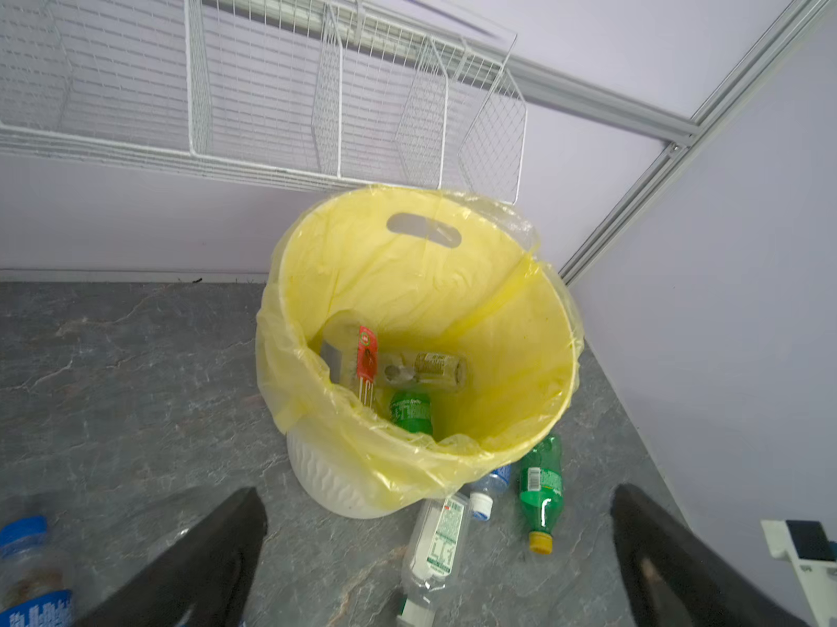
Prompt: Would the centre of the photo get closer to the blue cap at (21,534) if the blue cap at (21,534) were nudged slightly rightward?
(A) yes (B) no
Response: A

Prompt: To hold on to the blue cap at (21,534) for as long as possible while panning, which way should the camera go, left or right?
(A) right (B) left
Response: B

